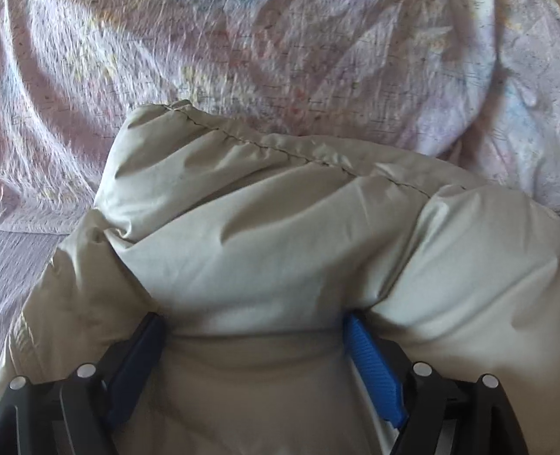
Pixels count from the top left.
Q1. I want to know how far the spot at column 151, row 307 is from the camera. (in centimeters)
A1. ~10.8 cm.

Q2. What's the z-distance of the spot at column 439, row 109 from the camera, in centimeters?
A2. ~16.0 cm.

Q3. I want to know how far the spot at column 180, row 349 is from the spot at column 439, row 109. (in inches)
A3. ~8.9 in.

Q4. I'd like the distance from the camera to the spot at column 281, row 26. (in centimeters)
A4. ~12.8 cm.

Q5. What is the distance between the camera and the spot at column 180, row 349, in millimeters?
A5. ~109 mm.

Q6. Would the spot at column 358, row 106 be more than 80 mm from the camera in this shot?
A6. Yes.

